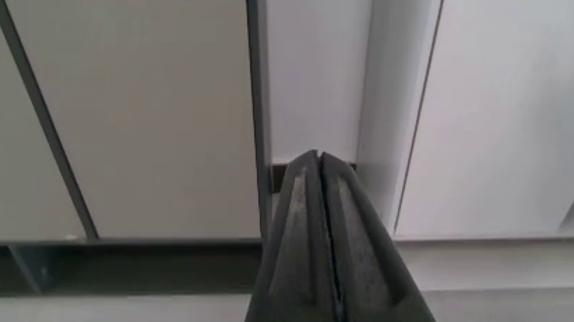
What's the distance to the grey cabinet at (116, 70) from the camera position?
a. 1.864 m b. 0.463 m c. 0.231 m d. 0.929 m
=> b. 0.463 m
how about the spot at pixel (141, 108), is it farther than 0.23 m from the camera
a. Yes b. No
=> a. Yes
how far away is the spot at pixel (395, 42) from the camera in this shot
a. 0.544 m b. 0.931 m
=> a. 0.544 m
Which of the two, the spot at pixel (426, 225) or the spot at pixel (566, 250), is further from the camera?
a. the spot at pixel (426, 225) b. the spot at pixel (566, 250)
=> b. the spot at pixel (566, 250)
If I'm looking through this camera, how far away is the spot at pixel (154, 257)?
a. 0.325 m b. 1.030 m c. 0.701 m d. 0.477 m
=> c. 0.701 m
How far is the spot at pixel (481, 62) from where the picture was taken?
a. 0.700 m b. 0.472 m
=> b. 0.472 m
